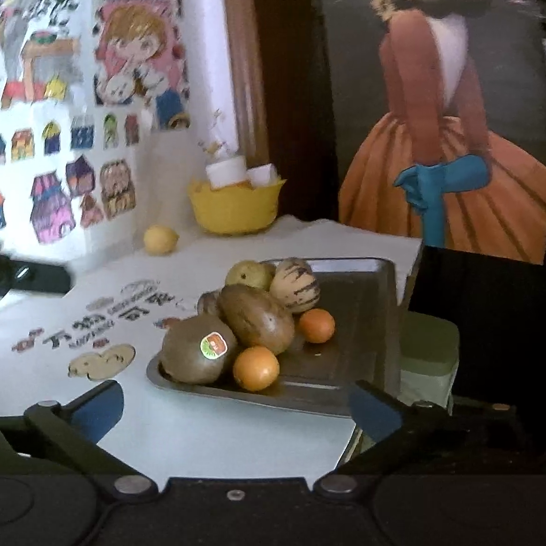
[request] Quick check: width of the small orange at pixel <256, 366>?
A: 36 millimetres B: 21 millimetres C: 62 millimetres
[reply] A
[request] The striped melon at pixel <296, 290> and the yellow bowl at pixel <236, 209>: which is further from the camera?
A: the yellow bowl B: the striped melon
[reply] A
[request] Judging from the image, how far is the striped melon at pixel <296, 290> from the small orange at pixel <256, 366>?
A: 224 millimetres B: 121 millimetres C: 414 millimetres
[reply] B
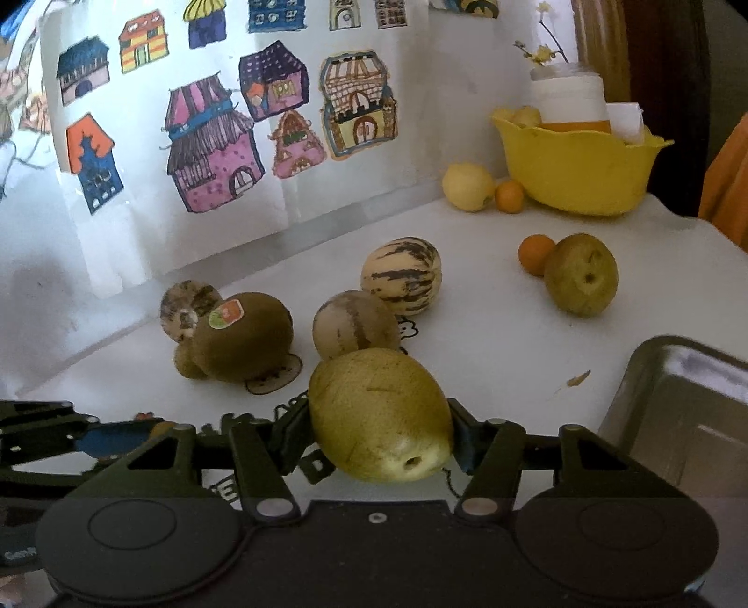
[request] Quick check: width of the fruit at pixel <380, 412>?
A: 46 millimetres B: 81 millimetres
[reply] A
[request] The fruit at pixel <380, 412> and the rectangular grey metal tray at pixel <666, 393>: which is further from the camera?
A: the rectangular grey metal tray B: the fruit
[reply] A
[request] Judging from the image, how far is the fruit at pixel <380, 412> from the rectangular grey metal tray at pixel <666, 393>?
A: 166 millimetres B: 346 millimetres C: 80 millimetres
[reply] A
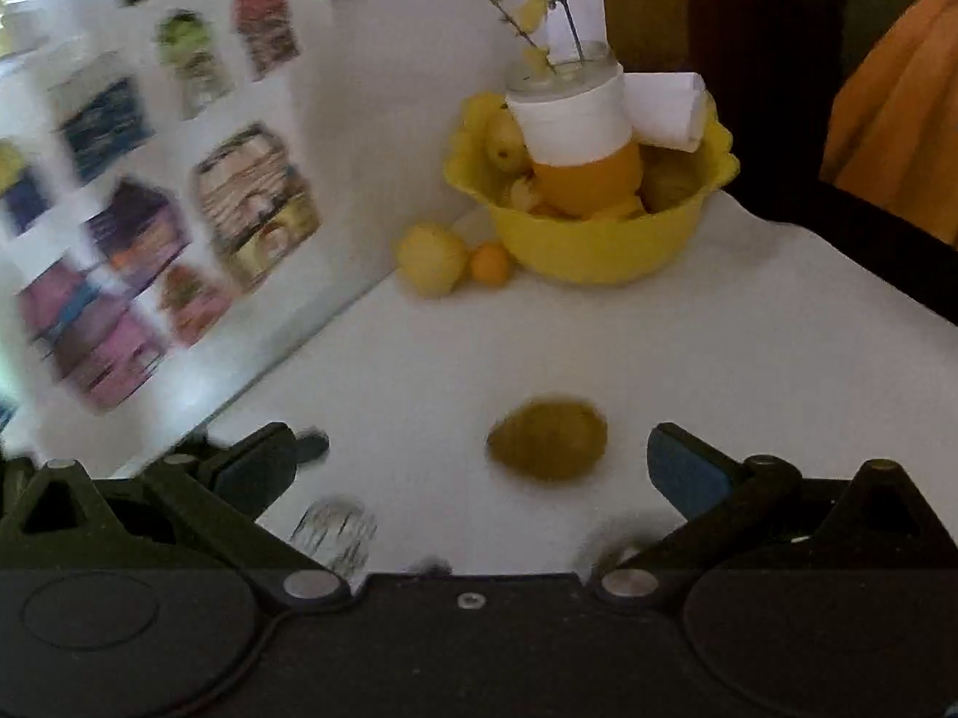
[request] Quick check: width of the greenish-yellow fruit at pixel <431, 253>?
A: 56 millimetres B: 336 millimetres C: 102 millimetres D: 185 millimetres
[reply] A
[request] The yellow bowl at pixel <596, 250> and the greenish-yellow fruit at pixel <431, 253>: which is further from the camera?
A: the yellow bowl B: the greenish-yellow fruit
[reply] B
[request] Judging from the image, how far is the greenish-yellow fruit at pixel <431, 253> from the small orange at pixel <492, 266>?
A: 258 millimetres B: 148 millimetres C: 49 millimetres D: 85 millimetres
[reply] C
